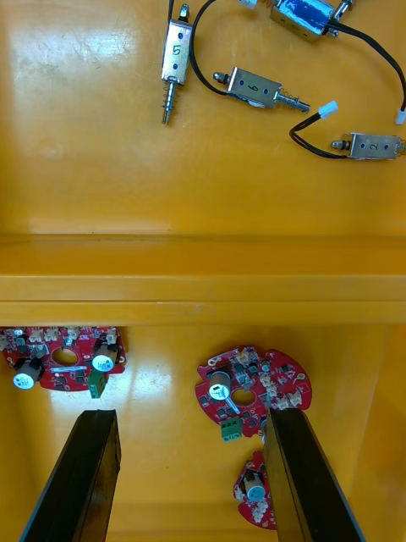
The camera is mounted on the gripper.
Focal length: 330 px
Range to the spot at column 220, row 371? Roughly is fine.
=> 26 centimetres or so.
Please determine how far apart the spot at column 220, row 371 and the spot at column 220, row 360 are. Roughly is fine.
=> I get 1 centimetre.
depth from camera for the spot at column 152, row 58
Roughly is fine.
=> 20 centimetres.
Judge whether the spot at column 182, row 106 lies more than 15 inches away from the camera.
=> no
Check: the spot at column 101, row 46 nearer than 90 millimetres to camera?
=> no
